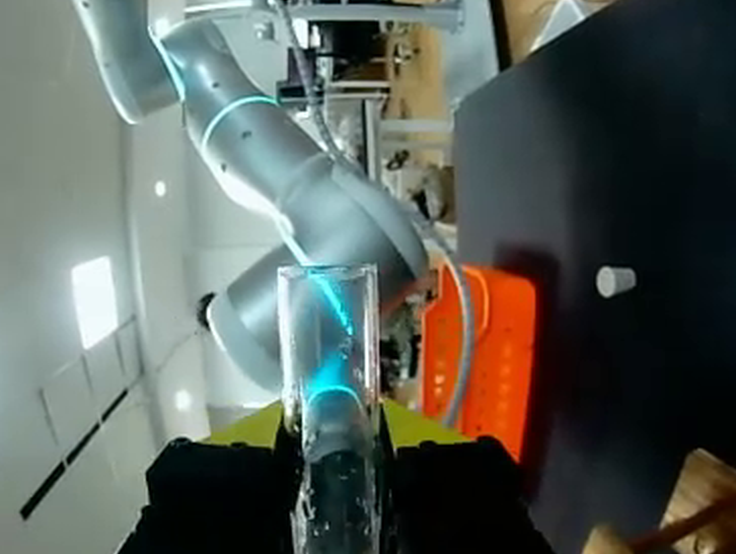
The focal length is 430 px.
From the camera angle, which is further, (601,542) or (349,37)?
(349,37)

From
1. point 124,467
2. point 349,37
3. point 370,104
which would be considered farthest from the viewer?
point 349,37

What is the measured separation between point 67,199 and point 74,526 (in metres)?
2.236

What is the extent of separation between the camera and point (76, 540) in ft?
6.340

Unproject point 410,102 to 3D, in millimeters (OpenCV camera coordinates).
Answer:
(410, -1577, 3692)

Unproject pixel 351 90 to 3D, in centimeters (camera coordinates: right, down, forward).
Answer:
(-15.9, -212.2, 459.5)

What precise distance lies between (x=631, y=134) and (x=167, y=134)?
4833 mm

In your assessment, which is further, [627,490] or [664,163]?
[627,490]

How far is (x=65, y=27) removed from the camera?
81.19 inches

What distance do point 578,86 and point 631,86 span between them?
0.073 m

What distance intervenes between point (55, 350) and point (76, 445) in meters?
0.678

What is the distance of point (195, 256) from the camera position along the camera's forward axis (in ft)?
16.431

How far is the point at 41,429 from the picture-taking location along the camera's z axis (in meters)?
1.884

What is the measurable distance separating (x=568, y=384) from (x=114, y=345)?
352.7 centimetres

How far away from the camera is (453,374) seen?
0.565m

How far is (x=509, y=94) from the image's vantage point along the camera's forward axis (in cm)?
45.1

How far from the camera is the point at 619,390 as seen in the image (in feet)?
0.982

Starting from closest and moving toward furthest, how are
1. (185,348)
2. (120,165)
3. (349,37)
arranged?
(120,165)
(349,37)
(185,348)

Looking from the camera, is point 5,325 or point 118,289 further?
point 118,289

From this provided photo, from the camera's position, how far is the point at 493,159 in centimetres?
51.9

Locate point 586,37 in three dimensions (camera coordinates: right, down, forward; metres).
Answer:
(0.192, -0.196, 0.291)

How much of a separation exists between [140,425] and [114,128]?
2680 mm

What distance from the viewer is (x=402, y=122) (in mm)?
1717
